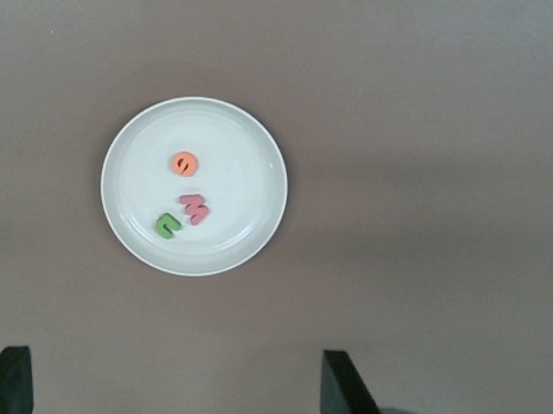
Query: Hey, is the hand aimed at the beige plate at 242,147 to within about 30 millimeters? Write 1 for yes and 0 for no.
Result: 0
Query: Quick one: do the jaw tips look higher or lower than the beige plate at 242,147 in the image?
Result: lower
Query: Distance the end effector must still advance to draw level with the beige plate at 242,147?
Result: 375 millimeters
